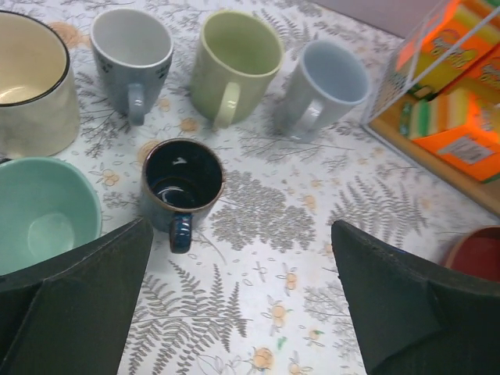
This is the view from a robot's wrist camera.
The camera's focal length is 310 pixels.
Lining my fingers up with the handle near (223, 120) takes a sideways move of 0.019 meters to the left.
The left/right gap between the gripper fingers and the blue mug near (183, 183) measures 0.058 meters to the left.
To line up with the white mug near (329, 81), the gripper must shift right.
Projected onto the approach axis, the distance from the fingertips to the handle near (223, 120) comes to 0.152 meters.
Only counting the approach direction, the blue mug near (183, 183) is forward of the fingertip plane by 0.112 meters.
